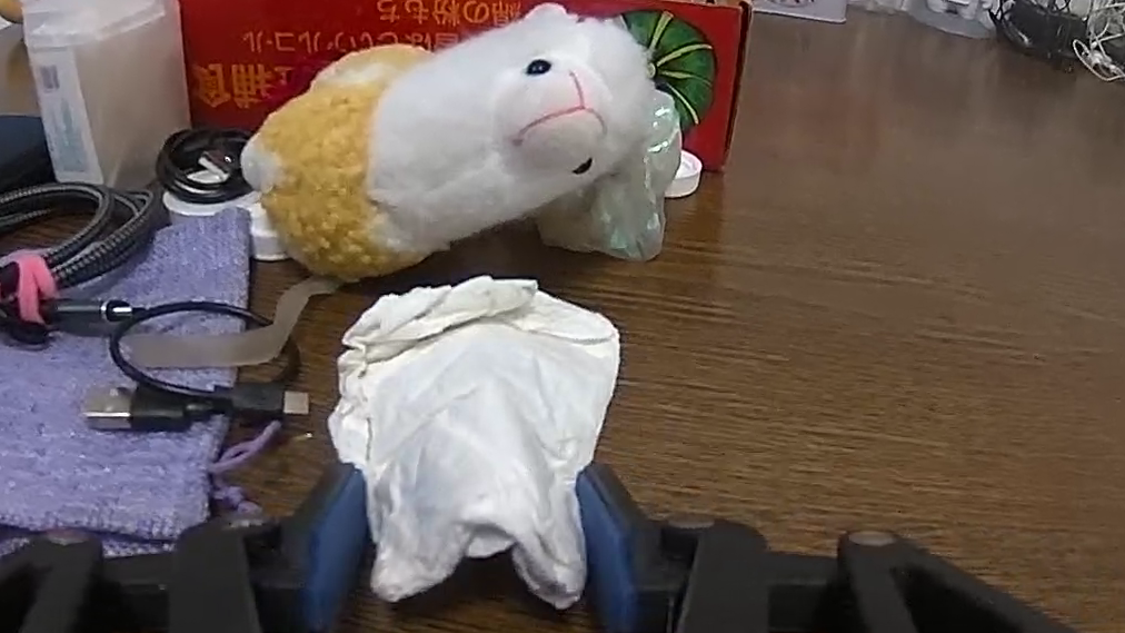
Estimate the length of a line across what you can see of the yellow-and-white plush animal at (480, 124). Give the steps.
Actual span ≈ 11.8 cm
Edges: (258, 204), (651, 64)
Span in pixels = √((651 - 258)² + (204 - 64)²) = 417 px
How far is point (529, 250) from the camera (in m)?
0.27
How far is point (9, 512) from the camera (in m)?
0.16
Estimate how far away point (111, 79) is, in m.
0.29
